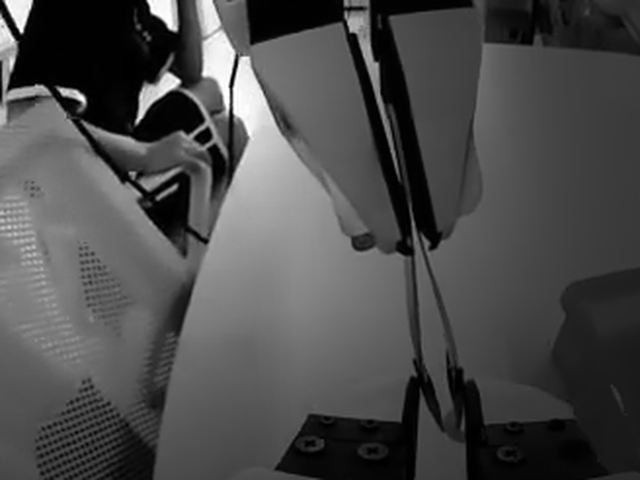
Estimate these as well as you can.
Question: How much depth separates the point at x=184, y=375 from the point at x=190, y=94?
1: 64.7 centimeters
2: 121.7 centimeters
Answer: 1

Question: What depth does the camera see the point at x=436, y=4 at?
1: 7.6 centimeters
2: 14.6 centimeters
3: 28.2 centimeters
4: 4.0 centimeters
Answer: 1

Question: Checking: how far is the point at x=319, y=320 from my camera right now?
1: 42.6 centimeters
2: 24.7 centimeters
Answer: 2

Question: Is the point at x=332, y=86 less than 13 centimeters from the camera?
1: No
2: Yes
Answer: 2

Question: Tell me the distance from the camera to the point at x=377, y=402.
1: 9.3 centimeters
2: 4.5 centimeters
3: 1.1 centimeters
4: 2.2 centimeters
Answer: 1

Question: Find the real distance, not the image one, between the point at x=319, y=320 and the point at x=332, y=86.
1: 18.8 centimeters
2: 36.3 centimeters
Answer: 1

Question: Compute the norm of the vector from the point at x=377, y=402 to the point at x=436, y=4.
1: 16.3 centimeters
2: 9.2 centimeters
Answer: 2

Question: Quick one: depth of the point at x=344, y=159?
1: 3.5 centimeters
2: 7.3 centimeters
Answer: 2

